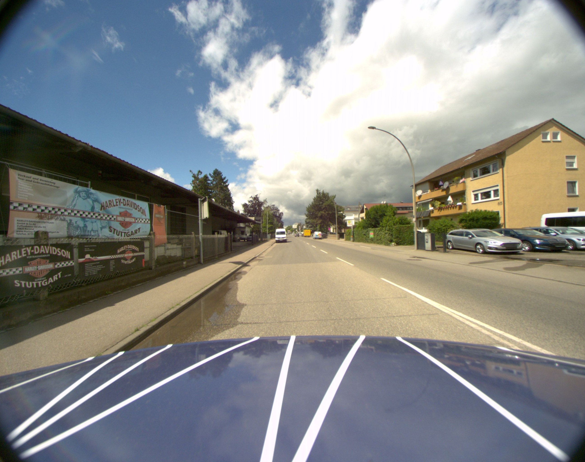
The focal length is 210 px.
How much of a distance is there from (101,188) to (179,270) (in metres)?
7.03

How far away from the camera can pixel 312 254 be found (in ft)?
51.7

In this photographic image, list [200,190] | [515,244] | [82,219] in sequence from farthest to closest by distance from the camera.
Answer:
[200,190]
[515,244]
[82,219]

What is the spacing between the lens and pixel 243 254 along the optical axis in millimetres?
17109

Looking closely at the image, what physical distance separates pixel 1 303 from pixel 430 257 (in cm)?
1597

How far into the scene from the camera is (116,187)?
1149 cm

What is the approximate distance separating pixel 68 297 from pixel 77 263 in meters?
1.17

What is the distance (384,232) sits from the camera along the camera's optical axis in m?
21.9

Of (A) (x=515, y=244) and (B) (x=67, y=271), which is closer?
(B) (x=67, y=271)

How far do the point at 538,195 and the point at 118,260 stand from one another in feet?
110

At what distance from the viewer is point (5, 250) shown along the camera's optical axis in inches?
161

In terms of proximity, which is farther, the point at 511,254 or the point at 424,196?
the point at 424,196

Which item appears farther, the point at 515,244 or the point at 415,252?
the point at 415,252

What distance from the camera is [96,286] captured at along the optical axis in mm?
5888

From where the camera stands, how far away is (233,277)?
8.56 meters

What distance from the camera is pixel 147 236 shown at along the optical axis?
26.4 feet

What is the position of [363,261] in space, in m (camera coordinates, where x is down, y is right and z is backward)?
(1.56, 3.87, -11.40)

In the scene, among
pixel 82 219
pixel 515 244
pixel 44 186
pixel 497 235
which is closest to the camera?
pixel 44 186

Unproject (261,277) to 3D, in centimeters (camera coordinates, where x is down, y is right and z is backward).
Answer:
(178, -131, -835)

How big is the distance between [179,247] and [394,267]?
412 inches

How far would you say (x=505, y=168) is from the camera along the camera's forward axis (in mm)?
20778

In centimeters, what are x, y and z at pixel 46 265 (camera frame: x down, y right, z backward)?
(60, -456, -379)

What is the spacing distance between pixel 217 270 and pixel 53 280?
560cm
